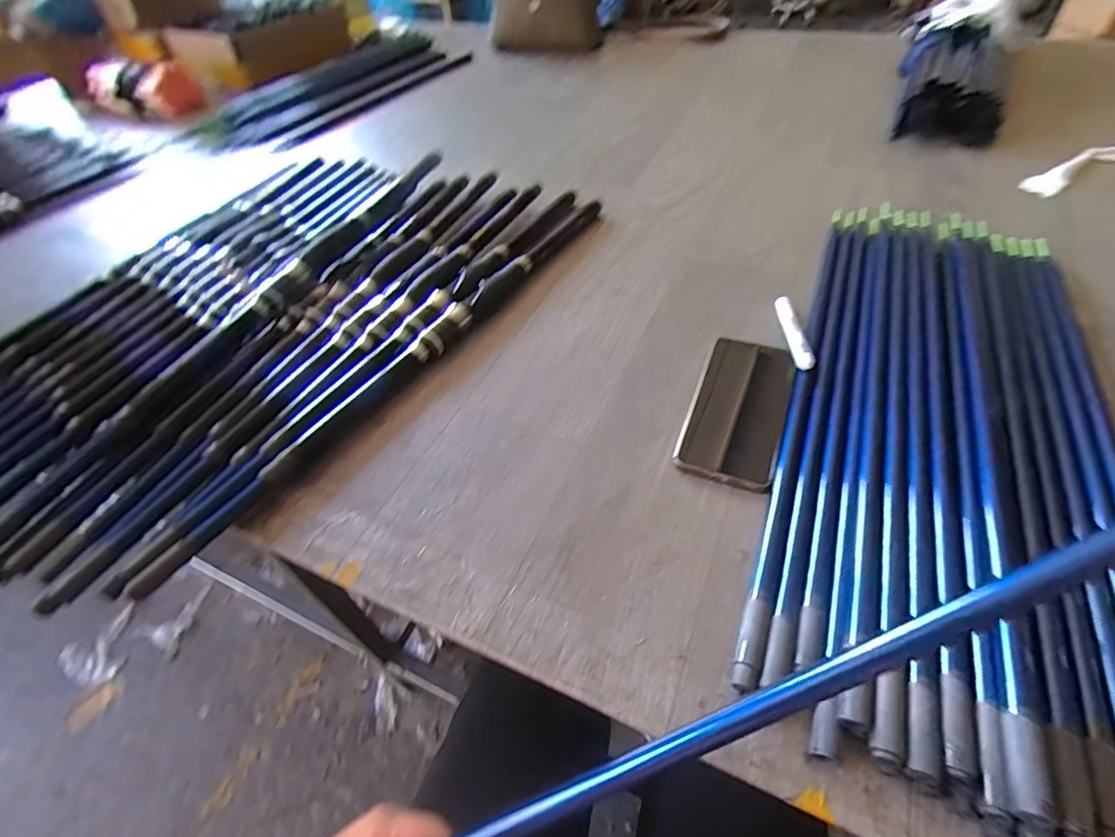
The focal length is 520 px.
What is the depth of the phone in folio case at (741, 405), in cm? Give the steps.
Edges: (752, 343), (719, 482)
Actual size ≈ 12.6 cm
Size in pixels = √((752 − 719)² + (482 − 343)²) = 143 px
Distance from the camera = focal length × actual size ÷ size in pixels = 520 × 12.6 ÷ 143 = 45.8 cm
